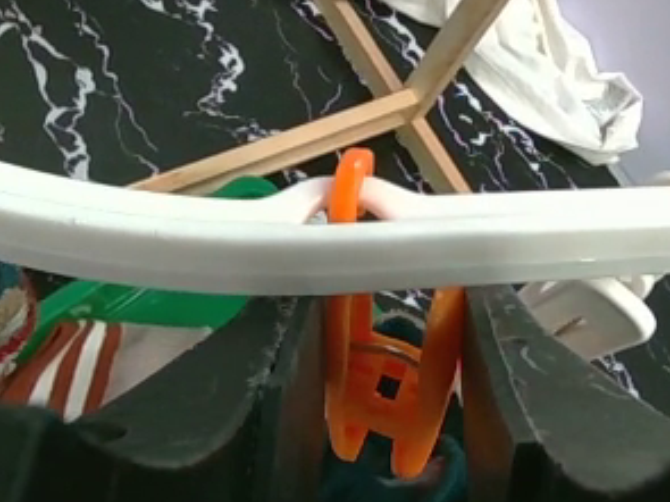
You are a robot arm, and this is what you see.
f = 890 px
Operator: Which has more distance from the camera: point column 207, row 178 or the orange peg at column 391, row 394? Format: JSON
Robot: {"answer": "point column 207, row 178"}
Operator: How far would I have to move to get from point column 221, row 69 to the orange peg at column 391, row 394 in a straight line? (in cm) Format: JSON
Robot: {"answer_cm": 53.7}
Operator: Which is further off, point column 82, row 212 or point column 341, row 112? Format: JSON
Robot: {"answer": "point column 341, row 112"}
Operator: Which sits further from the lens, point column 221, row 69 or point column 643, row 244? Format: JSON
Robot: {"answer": "point column 221, row 69"}
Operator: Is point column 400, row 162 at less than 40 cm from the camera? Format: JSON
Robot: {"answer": false}
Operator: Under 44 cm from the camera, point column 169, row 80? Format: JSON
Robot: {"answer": false}
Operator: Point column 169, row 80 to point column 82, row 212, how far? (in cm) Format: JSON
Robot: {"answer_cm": 53.7}
